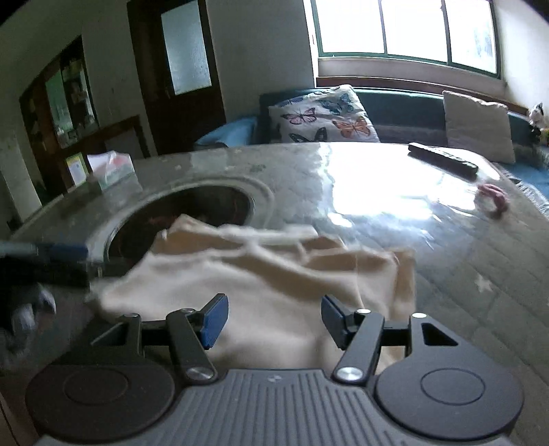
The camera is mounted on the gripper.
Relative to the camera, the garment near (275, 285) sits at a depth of 18.6 cm.
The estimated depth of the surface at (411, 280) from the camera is 18.4 cm.
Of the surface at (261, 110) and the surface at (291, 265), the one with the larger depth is the surface at (261, 110).
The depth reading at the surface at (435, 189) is 33.2 cm.
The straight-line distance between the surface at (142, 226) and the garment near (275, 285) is 27.6 cm.
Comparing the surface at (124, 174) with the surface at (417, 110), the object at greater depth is the surface at (417, 110).
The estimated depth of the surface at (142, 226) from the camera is 36.3 cm.
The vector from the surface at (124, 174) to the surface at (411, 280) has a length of 67.3 cm.
